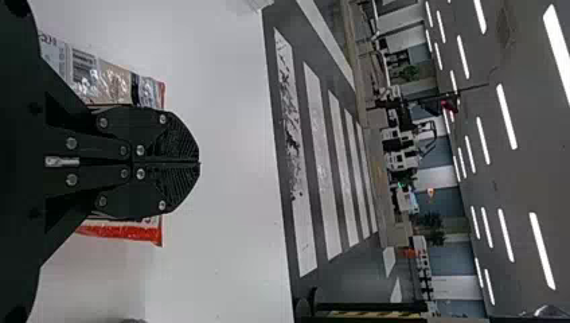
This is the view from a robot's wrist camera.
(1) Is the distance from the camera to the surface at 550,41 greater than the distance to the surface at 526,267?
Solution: no
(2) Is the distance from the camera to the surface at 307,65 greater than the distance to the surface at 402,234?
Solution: no
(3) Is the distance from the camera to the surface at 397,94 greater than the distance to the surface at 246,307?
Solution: yes
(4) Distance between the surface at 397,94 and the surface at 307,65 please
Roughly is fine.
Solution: The direct distance between the surface at 397,94 and the surface at 307,65 works out to 6.3m.
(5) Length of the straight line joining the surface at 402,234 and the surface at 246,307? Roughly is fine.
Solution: Going straight from the surface at 402,234 to the surface at 246,307 covers 6.4m.
